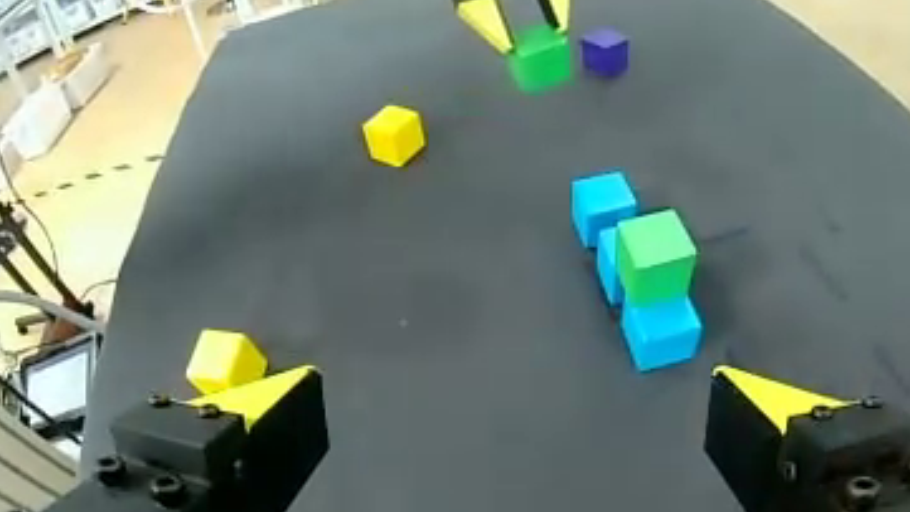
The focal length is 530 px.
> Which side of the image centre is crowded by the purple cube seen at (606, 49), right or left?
right
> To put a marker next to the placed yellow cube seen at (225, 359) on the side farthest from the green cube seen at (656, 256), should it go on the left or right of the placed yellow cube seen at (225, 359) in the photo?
left
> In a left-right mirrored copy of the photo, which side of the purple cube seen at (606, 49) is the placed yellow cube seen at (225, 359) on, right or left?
right
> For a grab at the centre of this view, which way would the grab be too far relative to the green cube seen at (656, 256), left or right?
left
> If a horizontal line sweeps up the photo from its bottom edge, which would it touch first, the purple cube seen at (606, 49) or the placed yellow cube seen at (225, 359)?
the placed yellow cube
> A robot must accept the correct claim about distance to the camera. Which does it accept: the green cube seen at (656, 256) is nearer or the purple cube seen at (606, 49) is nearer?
the green cube is nearer
